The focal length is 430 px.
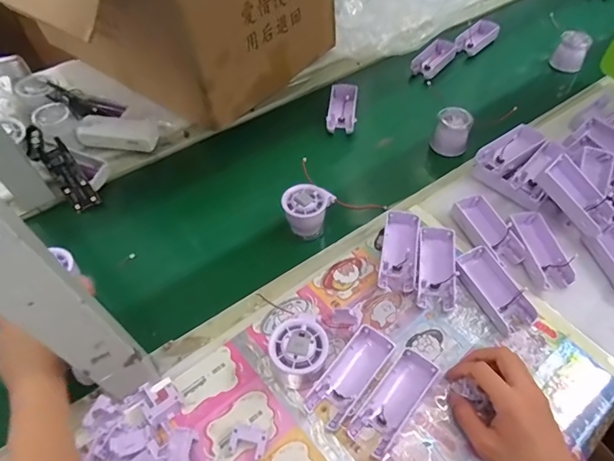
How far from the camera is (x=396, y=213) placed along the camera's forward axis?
553mm

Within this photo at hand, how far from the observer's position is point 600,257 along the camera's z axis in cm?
51.6

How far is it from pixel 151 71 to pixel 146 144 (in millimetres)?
124

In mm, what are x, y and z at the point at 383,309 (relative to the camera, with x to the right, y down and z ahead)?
(91, 95, 498)

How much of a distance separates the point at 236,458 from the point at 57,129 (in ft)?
1.763

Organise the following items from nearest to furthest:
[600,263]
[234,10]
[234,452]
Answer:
[234,452] < [600,263] < [234,10]

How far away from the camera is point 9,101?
0.691 m

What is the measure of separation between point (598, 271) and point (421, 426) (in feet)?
1.003

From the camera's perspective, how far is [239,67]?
67.9 centimetres

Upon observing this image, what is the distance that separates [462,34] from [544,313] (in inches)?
23.82

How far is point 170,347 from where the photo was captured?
48.2cm

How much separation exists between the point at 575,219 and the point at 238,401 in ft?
1.492

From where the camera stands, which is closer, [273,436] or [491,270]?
[273,436]

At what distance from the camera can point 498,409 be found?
0.379 m

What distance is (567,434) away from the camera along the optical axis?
0.409 m

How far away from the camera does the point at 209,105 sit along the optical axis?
0.664 metres

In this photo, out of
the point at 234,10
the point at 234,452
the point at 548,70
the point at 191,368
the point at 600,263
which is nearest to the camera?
the point at 234,452

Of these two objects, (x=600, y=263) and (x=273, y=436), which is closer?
(x=273, y=436)

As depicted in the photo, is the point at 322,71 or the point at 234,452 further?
the point at 322,71

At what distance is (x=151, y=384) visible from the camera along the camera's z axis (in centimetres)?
44.3

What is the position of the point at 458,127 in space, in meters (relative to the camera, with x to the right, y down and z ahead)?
(0.234, -0.157, 0.652)

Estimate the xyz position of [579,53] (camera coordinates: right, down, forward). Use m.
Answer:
(0.492, -0.318, 0.760)

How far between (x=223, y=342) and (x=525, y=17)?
1.050 meters
